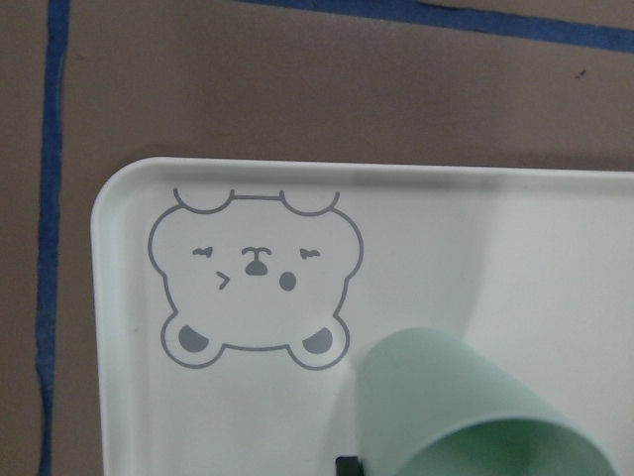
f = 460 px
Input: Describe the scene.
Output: A white tray with rounded corners and a cartoon bear drawing sits on a brown surface marked with blue tape. A pale green cup-like object is at the lower right, over the tray, with its open end facing the bottom of the view.
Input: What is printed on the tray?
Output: A grey line drawing of a winking cartoon bear, seen upside down, is printed on it.
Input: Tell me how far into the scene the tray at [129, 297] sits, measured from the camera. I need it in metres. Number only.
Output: 0.22
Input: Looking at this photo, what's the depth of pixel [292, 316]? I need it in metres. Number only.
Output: 0.23
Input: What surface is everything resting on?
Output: It is a plain brown surface with strips of blue tape on it.
